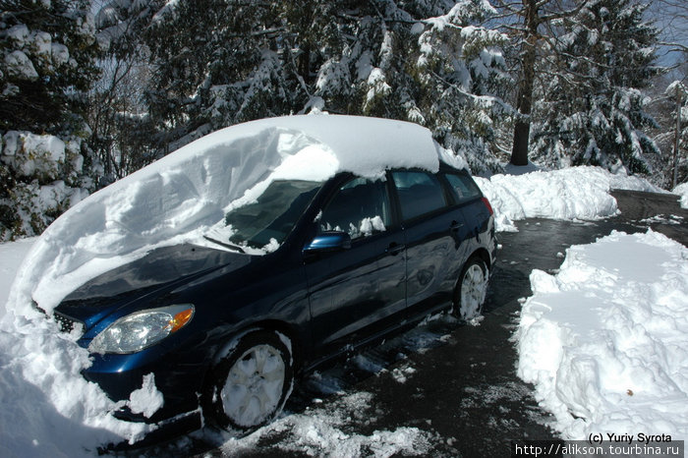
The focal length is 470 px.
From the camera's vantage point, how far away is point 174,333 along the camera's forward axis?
2.61 m

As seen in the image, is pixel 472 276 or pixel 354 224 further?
pixel 472 276

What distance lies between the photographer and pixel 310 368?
325cm

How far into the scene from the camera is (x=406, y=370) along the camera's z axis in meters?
3.82

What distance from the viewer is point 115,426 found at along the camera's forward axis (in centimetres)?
252

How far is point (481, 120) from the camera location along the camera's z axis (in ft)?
41.6

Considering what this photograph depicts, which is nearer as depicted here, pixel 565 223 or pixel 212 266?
pixel 212 266

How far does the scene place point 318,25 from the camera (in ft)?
39.5

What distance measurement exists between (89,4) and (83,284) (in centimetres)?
777

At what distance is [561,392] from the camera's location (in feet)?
11.0

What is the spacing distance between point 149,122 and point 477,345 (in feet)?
38.9

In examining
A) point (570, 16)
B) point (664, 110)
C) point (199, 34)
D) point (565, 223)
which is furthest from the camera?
point (664, 110)

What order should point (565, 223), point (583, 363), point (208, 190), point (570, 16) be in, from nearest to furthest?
1. point (583, 363)
2. point (208, 190)
3. point (565, 223)
4. point (570, 16)

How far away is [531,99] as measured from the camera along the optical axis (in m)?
22.0

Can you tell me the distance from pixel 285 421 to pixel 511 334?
2524mm

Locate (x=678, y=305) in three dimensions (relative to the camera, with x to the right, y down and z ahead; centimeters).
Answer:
(322, 73, 454)

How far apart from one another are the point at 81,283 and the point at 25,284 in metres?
0.53

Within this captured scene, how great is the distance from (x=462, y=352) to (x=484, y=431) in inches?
45.8

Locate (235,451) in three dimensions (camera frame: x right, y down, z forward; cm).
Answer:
(-63, 129, 275)

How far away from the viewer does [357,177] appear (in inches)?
146

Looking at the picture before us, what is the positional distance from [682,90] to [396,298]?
34893mm

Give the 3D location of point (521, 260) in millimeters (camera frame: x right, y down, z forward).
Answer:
(2748, 495, 7324)
